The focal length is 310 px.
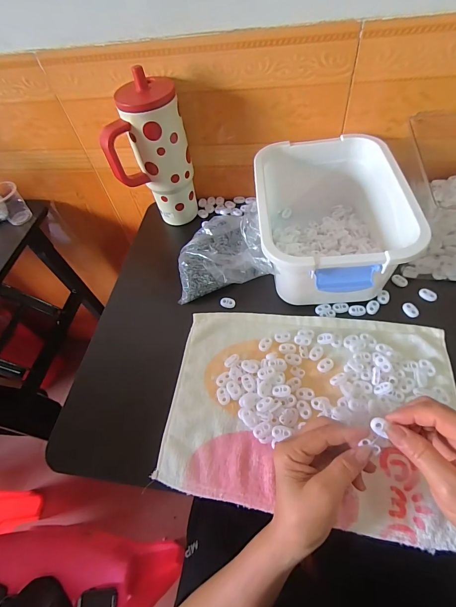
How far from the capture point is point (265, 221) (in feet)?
1.279

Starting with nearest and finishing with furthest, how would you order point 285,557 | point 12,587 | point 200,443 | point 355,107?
point 285,557 → point 200,443 → point 355,107 → point 12,587

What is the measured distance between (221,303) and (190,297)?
50 millimetres

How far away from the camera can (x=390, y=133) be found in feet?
1.544

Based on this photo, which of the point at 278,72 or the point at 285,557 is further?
the point at 278,72

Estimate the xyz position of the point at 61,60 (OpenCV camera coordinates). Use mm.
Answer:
(-246, -360, 458)

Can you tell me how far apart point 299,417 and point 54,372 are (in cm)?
102.2

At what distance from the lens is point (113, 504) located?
0.975 metres

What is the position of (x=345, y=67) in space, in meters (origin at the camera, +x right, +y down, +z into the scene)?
(0.156, -0.315, 0.412)

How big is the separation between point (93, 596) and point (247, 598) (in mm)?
565

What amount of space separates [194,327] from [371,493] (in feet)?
0.934

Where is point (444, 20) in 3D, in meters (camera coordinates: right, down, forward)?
(0.254, -0.332, 0.362)

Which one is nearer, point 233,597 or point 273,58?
point 233,597

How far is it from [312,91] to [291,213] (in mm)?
188

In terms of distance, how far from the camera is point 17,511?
98.4 centimetres

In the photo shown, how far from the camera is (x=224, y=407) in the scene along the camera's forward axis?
383 mm

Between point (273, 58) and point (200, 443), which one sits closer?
point (200, 443)

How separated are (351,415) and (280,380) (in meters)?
0.089

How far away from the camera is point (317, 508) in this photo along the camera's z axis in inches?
10.34

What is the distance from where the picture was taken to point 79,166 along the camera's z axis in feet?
2.019

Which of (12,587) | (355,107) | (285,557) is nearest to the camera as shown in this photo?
(285,557)

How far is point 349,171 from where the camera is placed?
1.632ft

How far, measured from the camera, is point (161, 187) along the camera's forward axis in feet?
1.679
